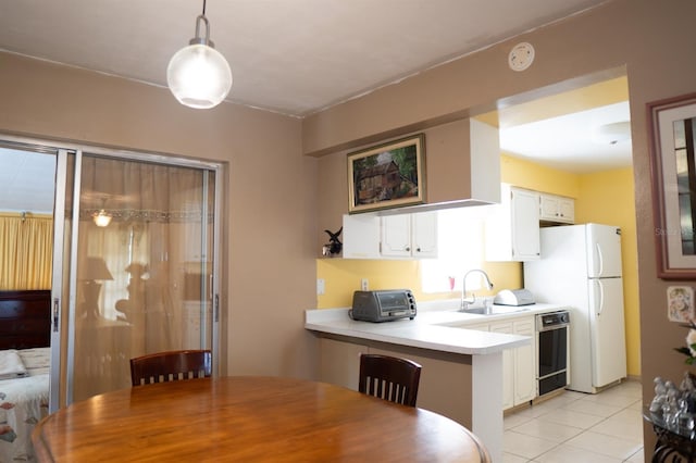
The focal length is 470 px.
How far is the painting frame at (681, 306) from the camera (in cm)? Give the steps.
Edge pixels: (681, 285), (681, 323)
Actual span ≈ 13.9 cm
Apparent span = 323 - 285 = 38 px
Distance = focal length · actual span / apparent span = 470 · 13.9 / 38 = 171.9 cm
